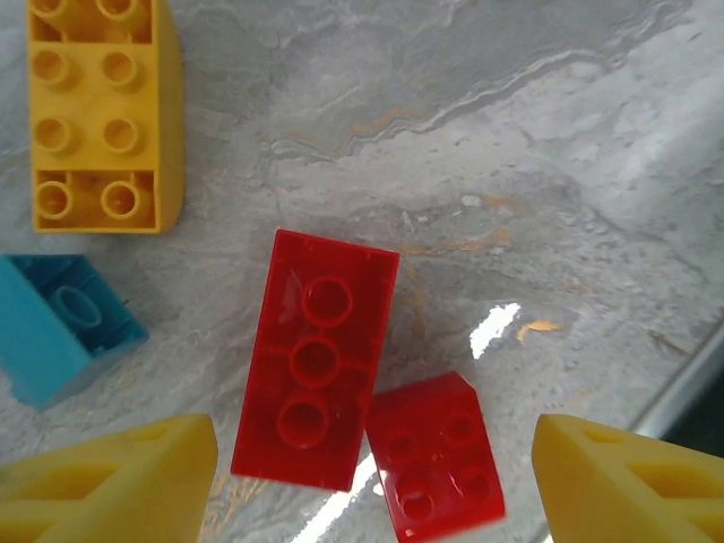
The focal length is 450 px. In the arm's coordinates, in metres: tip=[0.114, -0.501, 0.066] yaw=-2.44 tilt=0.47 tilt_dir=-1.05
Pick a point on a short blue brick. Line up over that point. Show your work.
Short blue brick: at (66, 327)
Spot straight below the gripper: (366, 408)
Offset right in the picture ≈ -0.069 m
Offset up in the picture ≈ 0.023 m
Picture right, in the arm's axes = (cos(yaw), sin(yaw)) = (cos(-2.44), sin(-2.44)) = (-0.764, -0.645)
Picture up, in the arm's axes = (-sin(yaw), cos(yaw)) = (0.645, -0.764)
Move = offset right · picture right + offset up · picture up = -0.069 · (-0.764, -0.645) + 0.023 · (0.645, -0.764) = (0.068, 0.027) m
Goal = tip + move = (0.114, -0.501) + (0.068, 0.027) = (0.182, -0.474) m
Distance to move = √(0.068² + 0.027²) = 0.073 m
Already lined up (within 0.02 m)? 0.073 ≥ 0.02, so no
